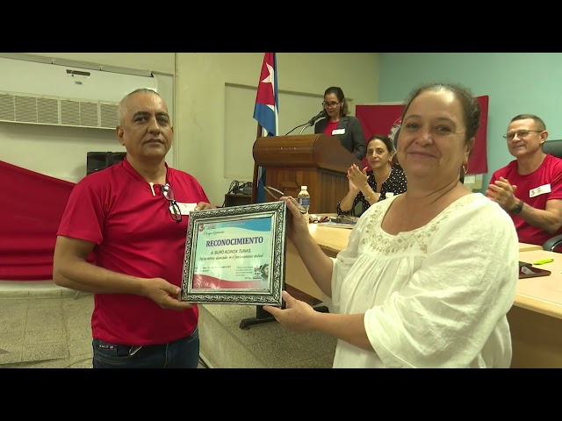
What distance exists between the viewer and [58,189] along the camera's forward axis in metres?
3.73

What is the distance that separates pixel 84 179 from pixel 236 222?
0.51m

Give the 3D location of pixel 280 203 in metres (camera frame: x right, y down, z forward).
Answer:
(0.00, -0.02, 1.09)

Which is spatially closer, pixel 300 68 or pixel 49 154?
pixel 49 154

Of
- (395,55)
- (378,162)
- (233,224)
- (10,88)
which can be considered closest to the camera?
(233,224)

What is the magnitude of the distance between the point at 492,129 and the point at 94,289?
14.3 ft

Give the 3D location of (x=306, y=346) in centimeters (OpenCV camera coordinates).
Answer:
(17, 91, 253)

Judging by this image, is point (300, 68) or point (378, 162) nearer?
point (378, 162)

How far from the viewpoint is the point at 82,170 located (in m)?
4.03

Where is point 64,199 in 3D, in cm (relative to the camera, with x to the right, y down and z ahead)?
(-217, -11, 377)

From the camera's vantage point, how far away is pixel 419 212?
93cm

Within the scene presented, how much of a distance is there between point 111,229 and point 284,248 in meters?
0.57

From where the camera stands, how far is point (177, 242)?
130 centimetres

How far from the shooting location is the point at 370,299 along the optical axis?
886 mm

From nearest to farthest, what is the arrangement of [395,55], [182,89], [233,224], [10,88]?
[233,224] < [10,88] < [182,89] < [395,55]

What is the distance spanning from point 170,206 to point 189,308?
35cm

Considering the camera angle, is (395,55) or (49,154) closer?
(49,154)

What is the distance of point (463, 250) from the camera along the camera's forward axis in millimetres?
754

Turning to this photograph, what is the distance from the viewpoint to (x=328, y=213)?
291cm

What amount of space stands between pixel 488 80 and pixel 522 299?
390 cm

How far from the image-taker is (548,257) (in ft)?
5.06

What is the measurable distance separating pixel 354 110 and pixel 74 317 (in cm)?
449

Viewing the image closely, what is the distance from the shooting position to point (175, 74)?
4.33m
